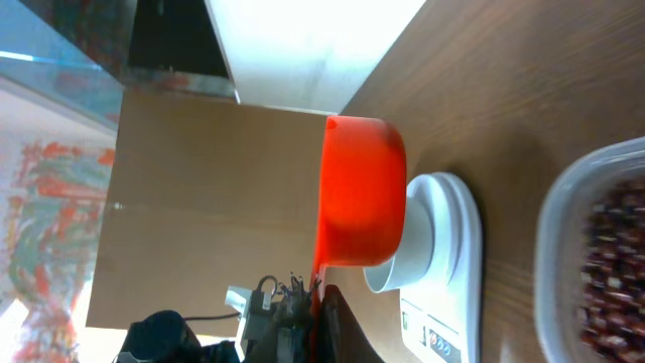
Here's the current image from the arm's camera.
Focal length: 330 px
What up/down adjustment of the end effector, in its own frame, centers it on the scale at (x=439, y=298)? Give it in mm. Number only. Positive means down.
185

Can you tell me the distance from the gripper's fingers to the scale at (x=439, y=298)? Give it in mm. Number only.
294

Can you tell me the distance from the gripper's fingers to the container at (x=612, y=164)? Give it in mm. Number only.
139

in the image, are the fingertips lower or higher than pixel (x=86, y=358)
higher

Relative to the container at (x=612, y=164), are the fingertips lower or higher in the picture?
lower

